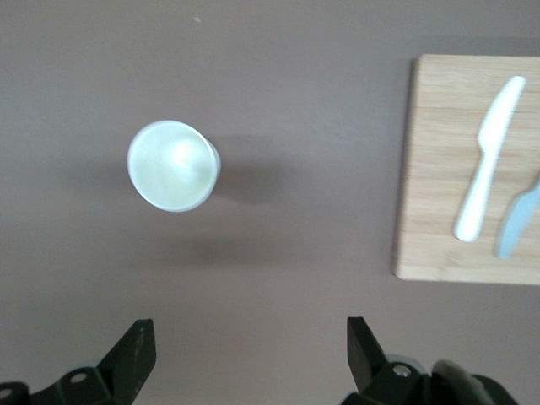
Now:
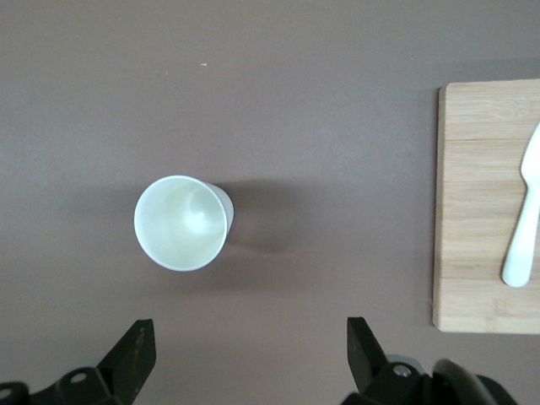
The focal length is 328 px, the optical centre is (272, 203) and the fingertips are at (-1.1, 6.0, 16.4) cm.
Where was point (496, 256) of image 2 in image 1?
[451, 213]
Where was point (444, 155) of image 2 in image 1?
[413, 121]
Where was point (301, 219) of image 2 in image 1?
[283, 174]
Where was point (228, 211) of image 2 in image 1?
[217, 161]
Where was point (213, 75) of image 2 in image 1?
[205, 31]
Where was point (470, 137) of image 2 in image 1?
[438, 106]
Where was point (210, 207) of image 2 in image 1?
[199, 156]
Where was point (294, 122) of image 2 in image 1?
[281, 82]
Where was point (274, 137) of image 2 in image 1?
[261, 95]
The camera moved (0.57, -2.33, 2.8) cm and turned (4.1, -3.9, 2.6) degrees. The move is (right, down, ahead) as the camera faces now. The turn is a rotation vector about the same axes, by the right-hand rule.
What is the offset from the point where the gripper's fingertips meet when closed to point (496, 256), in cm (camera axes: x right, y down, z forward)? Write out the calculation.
In image 1: (451, 213)
Lens distortion: small
Without the rotation = (451, 213) rotated by (-4.1, 3.9, -2.6) degrees = (483, 228)
Disparity in y = 228 - 256 = -28 px
Pixels from centre = 228 - 203 = 25 px
Depth = (focal length * move down - pixels from centre * move ahead) / disparity = (328 * (-2.33) - 25 * 2.8) / (-28) = (-764.24 - 70) / (-28) = -834.24 / (-28) = 29.8 cm
Right of the camera: about 20.7 cm
Down from the camera: about 4.8 cm
From the fingertips = (right, down, depth) - fingertips = (20.7, 4.8, 29.8) - (-1.1, 6.0, 16.4) = (21.8, -1.2, 13.4) cm
Would the fingertips close on that exact spot? no
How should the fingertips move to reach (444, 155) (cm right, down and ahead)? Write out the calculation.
In image 1: (413, 121)
Lens distortion: small
Without the rotation = (413, 121) rotated by (-4.1, 3.9, -2.6) degrees = (434, 136)
Disparity in y = 136 - 155 = -19 px
Pixels from centre = 136 - 203 = -67 px
Depth = (focal length * move down - pixels from centre * move ahead) / disparity = (328 * (-2.33) - (-67) * 2.8) / (-19) = (-764.24 - (-187.6)) / (-19) = -576.64 / (-19) = 30.3 cm
Right of the camera: about 16.1 cm
Down from the camera: about -4.5 cm
From the fingertips = (right, down, depth) - fingertips = (16.1, -4.5, 30.3) - (-1.1, 6.0, 16.4) = (17.2, -10.5, 13.9) cm
Would the fingertips close on that exact spot? no
